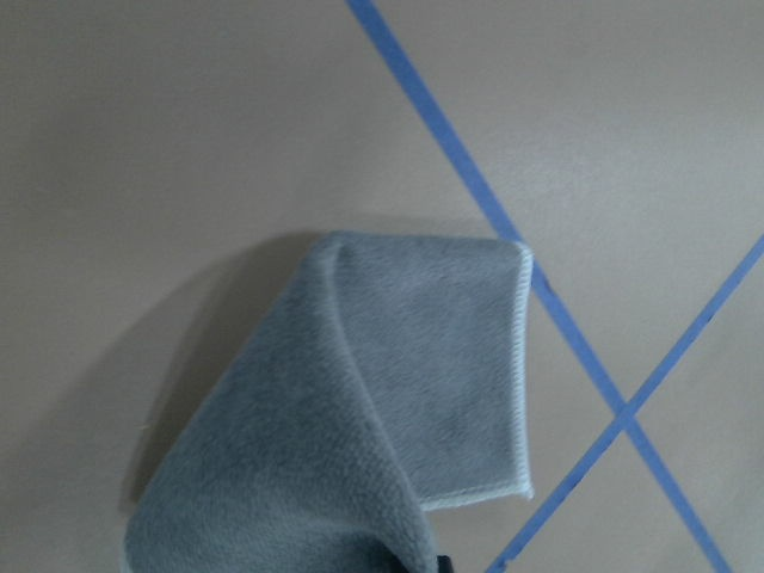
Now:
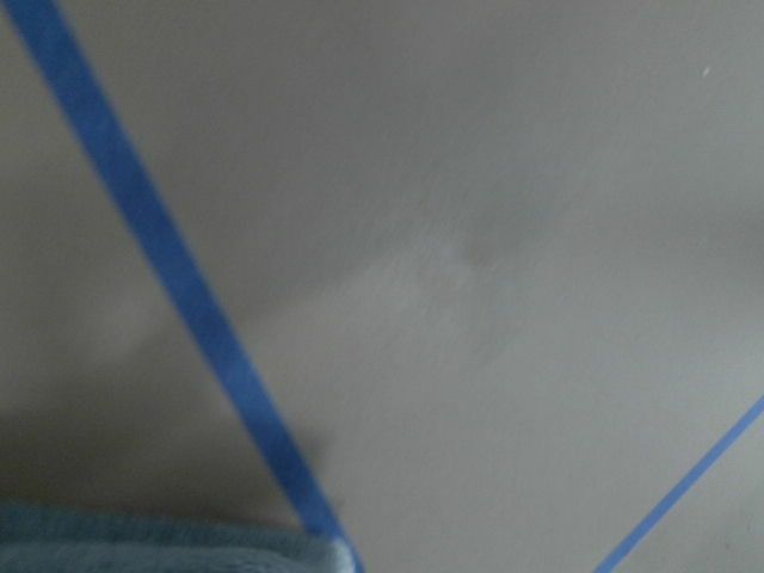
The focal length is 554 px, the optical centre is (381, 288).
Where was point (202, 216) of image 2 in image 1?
[409, 44]
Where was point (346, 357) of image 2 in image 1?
[506, 132]
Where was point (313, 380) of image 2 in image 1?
[489, 148]
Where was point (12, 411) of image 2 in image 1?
[334, 172]
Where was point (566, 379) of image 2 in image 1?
[659, 143]
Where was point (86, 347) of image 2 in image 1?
[364, 132]
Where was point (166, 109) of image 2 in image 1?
out of view
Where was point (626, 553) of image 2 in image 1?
[738, 288]
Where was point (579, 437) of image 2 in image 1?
[679, 189]
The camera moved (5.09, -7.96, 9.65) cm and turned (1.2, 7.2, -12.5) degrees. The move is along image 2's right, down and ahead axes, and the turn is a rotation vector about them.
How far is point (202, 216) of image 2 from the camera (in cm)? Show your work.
Match in image 1: (409, 44)
Lens distortion: small
Without the rotation = (409, 44) rotated by (-1.2, -7.2, 12.5) degrees = (390, 63)
Shift in x = 390 - 202 = 188 px
Pixels from centre = 390 - 381 = 9 px
Depth = (focal length · move right - pixels from centre · move ahead) / shift = (554 · 5.09 - 9 · 9.65) / 188 = (2819.86 - 86.85) / 188 = 2733.01 / 188 = 14.5 cm
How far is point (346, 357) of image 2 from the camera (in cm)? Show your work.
Match in image 1: (506, 132)
Lens distortion: small
Without the rotation = (506, 132) rotated by (-1.2, -7.2, 12.5) degrees = (463, 170)
Shift in y = 170 - 357 = -187 px
Pixels from centre = 170 - 288 = -118 px
Depth = (focal length · move down - pixels from centre · move ahead) / shift = (554 · (-7.96) - (-118) · 9.65) / (-187) = (-4409.84 - (-1138.7)) / (-187) = -3271.14 / (-187) = 17.5 cm
